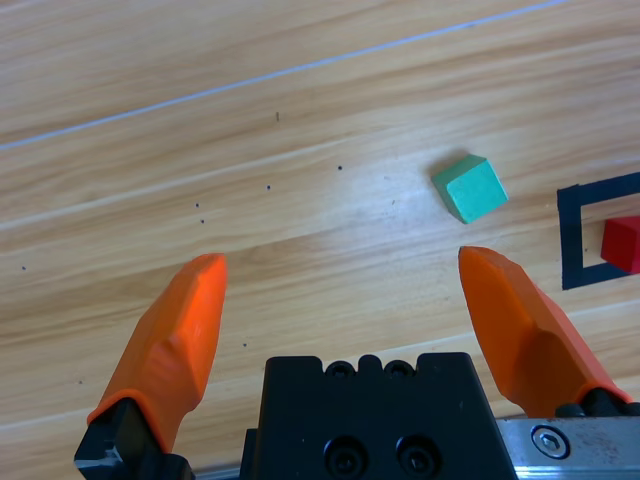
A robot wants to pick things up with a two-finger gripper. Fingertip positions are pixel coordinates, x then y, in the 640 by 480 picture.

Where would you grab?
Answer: [[432, 205], [496, 167]]

